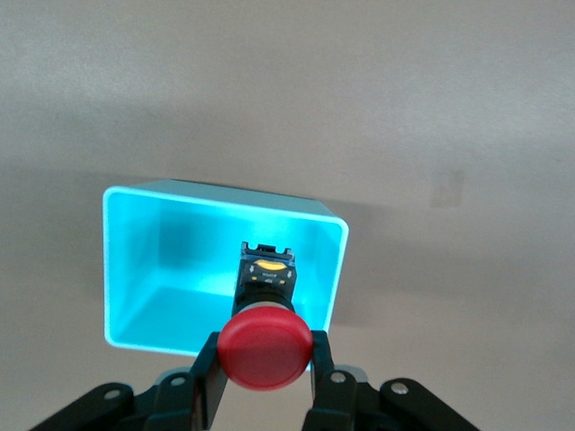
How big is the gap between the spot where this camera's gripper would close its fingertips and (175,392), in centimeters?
6.1

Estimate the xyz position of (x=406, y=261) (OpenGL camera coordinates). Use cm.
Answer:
(9.6, -3.5, -28.7)

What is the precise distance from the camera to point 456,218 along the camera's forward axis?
27.6 cm

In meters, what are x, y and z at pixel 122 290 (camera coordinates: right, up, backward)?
(-0.113, -0.048, -0.233)

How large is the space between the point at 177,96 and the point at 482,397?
37.5 centimetres

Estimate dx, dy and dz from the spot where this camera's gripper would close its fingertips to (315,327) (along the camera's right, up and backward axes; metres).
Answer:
(0.028, -0.013, -0.078)

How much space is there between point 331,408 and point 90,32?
0.898 feet

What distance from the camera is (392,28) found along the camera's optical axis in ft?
0.779

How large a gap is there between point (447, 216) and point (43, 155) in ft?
1.035

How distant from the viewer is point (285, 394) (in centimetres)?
32.3

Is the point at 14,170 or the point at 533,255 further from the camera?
the point at 533,255

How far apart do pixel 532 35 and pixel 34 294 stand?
1.422ft

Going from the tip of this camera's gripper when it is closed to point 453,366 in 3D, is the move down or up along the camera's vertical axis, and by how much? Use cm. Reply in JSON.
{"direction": "down", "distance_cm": 7.3}

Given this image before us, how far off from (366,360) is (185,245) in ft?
0.621

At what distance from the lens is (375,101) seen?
0.251 meters

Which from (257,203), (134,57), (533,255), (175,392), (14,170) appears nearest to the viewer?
(175,392)

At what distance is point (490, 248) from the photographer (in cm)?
28.4

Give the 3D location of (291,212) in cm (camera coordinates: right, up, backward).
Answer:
(0.1, 0.4, -20.3)

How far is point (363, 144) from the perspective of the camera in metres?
0.259

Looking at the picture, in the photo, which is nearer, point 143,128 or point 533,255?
point 143,128

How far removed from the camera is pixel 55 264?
28.6 cm

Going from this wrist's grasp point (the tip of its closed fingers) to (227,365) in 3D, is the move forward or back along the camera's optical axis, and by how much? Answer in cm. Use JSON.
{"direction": "back", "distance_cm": 2.7}

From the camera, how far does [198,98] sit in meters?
0.250

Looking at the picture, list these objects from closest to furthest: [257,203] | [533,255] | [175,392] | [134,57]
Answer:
1. [175,392]
2. [257,203]
3. [134,57]
4. [533,255]

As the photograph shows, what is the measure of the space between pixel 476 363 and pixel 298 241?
203 mm

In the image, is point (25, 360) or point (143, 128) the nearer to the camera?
point (143, 128)

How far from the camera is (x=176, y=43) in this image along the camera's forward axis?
240 millimetres
